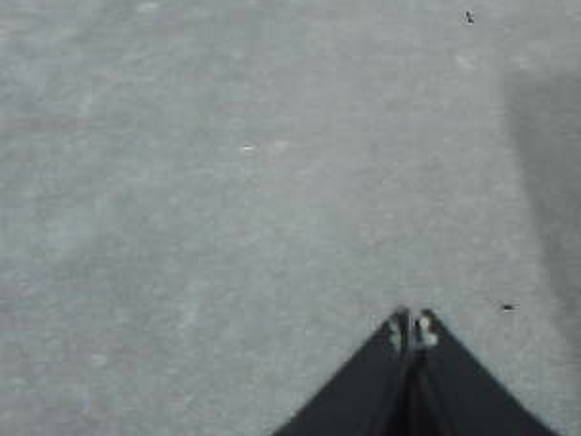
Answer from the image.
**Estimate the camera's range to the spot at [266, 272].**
Its depth is about 33.9 centimeters.

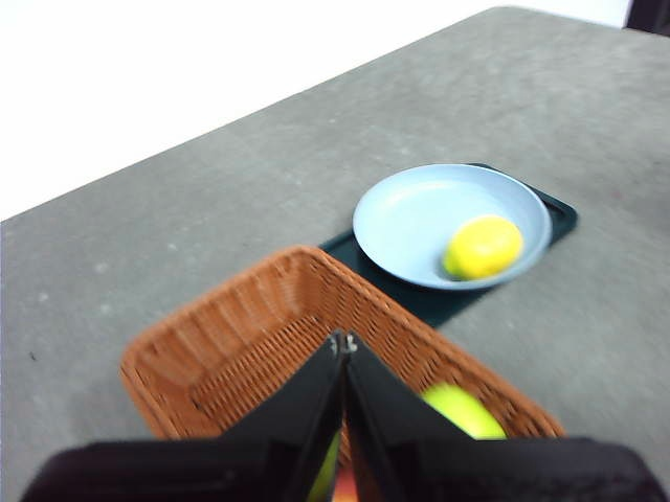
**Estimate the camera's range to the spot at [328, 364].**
Its depth is about 10.8 centimeters.

